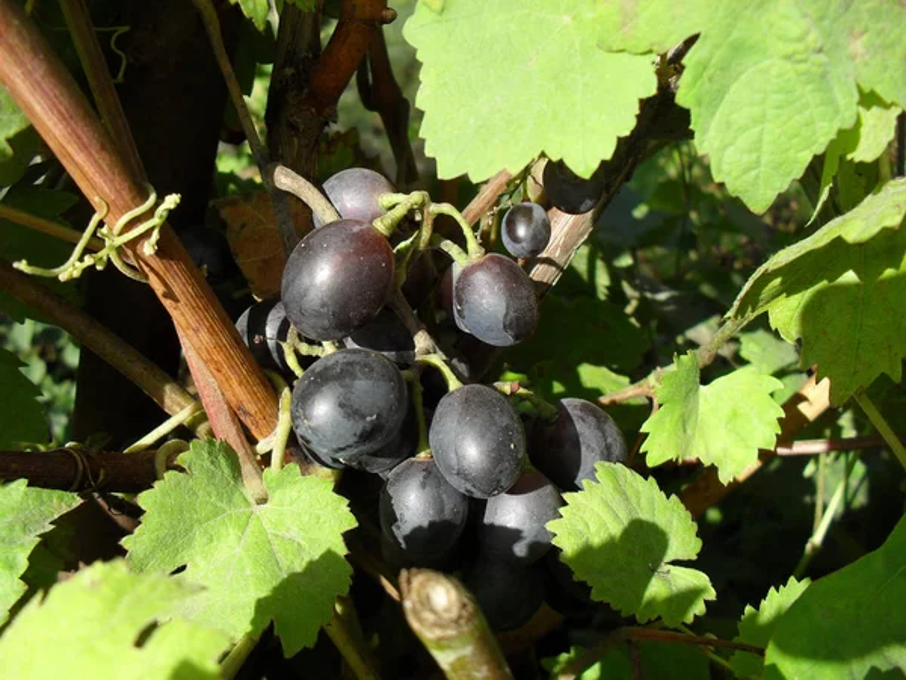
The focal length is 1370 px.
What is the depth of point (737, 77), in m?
0.225
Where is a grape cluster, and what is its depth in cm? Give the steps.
Location: (419, 423)
Endpoints: (328, 183), (541, 600)
Span in pixels = sqrt((541 - 328)^2 + (600 - 183)^2) = 468 px
Real span ≈ 8.2 cm
Depth = focal length * real span / span in pixels = 1370 * 8.2 / 468 = 24.0 cm
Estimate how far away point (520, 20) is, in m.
0.231
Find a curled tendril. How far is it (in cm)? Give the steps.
Location: (112, 241)
Endpoints: (26, 272), (178, 203)
Span in pixels = sqrt((178 - 26)^2 + (272 - 203)^2) = 167 px
Real span ≈ 2.7 cm
Depth = focal length * real span / span in pixels = 1370 * 2.7 / 167 = 22.1 cm
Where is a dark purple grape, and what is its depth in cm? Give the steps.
Location: (337, 280)
Endpoints: (299, 331), (375, 228)
Span in pixels = sqrt((375 - 299)^2 + (331 - 228)^2) = 128 px
Real span ≈ 2.1 cm
Depth = focal length * real span / span in pixels = 1370 * 2.1 / 128 = 22.5 cm
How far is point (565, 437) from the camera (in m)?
0.252
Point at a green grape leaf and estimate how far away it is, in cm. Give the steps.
Location: (246, 544)
Endpoints: (144, 493), (343, 593)
Span in pixels = sqrt((343 - 144)^2 + (593 - 493)^2) = 223 px
Real span ≈ 3.7 cm
Depth = focal length * real span / span in pixels = 1370 * 3.7 / 223 = 22.7 cm
